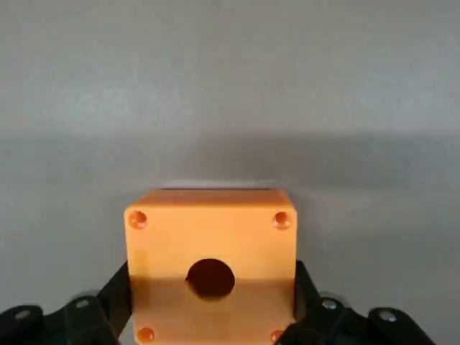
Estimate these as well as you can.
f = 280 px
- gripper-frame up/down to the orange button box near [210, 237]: 2.8cm up
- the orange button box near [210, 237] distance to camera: 12.2cm
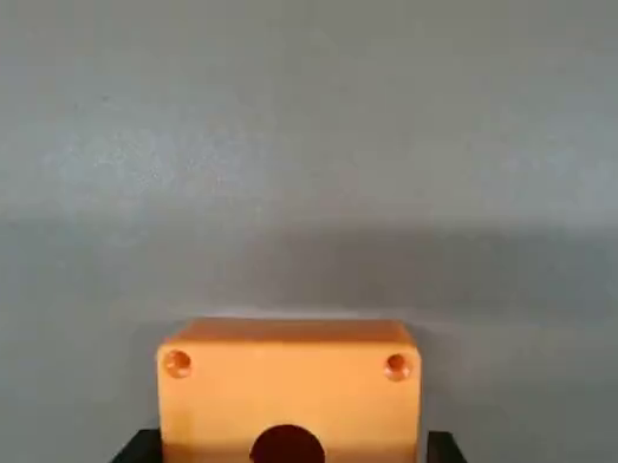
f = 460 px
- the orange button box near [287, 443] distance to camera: 13.7cm
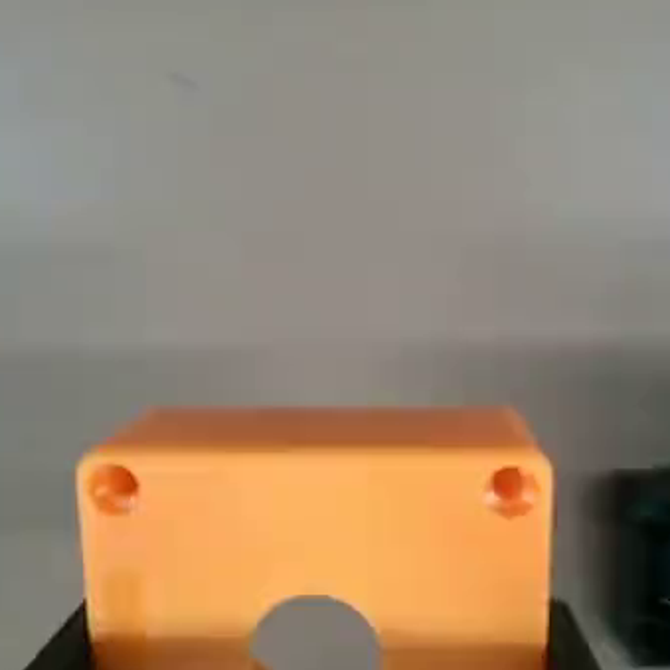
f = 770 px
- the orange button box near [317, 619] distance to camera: 34.2cm
